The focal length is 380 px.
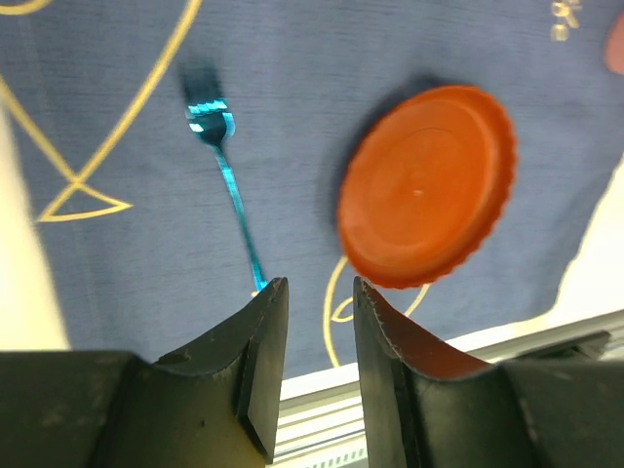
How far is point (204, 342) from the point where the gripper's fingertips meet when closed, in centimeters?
7.1

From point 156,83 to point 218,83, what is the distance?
0.116 ft

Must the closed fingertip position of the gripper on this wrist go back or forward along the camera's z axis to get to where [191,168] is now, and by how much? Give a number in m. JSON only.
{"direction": "forward", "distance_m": 0.098}

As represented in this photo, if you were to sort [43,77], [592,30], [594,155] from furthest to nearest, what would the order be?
[594,155] → [592,30] → [43,77]

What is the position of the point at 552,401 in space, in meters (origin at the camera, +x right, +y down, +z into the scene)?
(0.019, 0.014, 0.031)

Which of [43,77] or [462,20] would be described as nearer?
[43,77]

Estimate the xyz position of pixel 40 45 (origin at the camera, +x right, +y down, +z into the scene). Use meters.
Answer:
(-0.140, -0.096, 0.191)

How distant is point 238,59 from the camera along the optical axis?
0.746ft

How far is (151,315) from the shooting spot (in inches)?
11.30

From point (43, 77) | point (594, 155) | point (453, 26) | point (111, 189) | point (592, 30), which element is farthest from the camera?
point (594, 155)

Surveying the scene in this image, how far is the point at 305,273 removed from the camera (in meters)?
0.324

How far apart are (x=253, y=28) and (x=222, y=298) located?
0.195 metres

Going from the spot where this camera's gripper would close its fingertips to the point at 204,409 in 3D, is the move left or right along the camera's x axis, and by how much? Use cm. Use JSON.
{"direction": "left", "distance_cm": 1.6}

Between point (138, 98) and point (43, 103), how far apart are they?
0.048 m

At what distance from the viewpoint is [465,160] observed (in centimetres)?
32.7

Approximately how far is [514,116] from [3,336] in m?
0.425

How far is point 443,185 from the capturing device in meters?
0.332

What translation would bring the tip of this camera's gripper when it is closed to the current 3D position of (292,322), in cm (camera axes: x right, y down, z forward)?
(-2.3, 6.0, 19.7)

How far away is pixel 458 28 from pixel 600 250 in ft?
1.264

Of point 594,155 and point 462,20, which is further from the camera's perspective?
point 594,155

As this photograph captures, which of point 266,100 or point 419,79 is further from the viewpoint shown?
point 419,79

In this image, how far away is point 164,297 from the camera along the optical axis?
28.4 centimetres

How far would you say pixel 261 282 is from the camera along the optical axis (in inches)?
12.25

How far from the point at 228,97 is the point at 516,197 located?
0.294m

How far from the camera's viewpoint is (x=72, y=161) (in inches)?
8.66

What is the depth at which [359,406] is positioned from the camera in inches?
17.92

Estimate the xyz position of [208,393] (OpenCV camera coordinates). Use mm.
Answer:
(-13, 20, 47)
